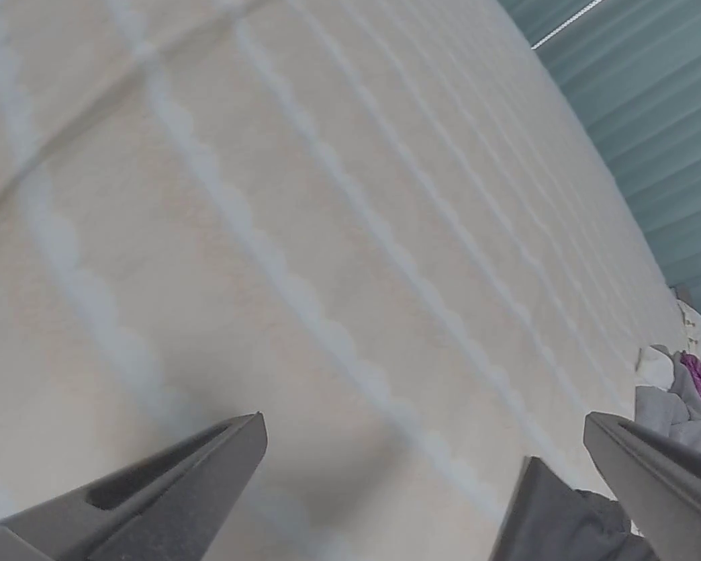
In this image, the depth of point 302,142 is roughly 21 cm.
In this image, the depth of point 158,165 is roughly 16 cm.
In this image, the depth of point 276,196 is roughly 19 cm.
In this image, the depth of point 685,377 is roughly 42 cm.
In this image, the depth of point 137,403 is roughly 12 cm.
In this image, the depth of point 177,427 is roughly 13 cm.
